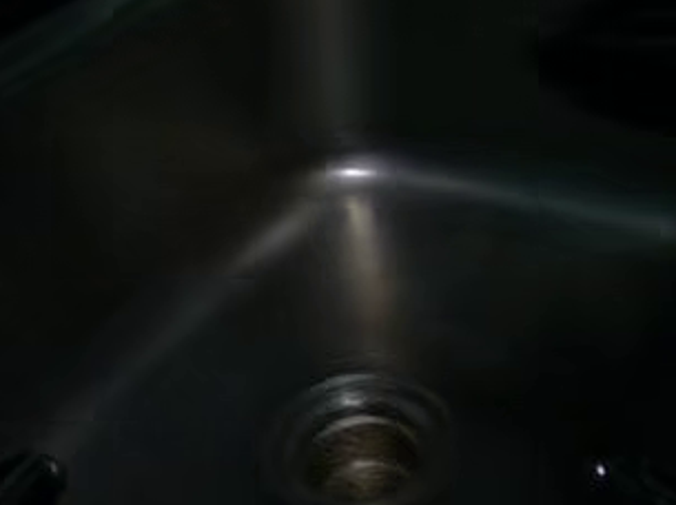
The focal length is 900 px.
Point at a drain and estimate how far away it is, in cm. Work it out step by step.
Pixel: (355, 450)
Edges: (267, 447), (448, 447)
Span in pixels = 448 − 267 = 181 px
Actual span ≈ 10.4 cm
Depth = focal length × actual span / span in pixels = 900 × 10.4 / 181 = 51.7 cm
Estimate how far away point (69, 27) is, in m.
0.506
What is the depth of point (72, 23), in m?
0.508
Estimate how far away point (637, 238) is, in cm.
57.6
